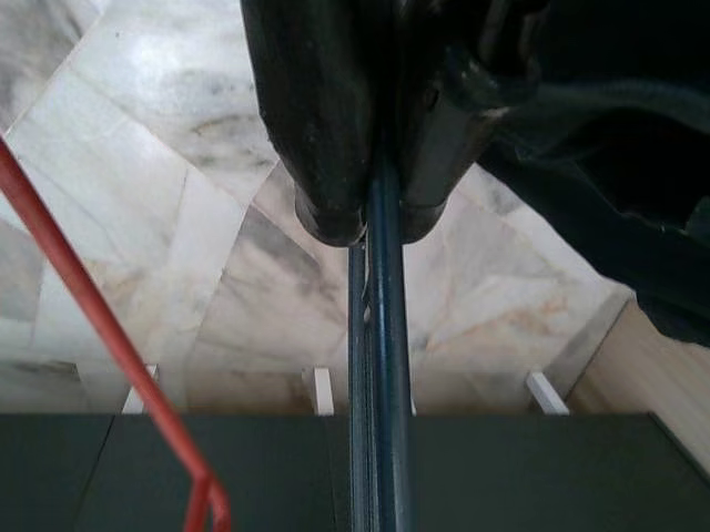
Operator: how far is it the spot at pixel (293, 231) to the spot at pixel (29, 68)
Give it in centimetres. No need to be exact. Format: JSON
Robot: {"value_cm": 47}
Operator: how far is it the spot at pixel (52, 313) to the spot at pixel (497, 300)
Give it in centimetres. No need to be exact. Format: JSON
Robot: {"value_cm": 95}
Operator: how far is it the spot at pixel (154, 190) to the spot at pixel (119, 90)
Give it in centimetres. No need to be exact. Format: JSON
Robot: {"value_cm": 17}
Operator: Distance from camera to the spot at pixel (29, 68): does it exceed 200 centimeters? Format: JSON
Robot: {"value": false}
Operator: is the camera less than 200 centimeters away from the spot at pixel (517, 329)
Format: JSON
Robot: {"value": true}
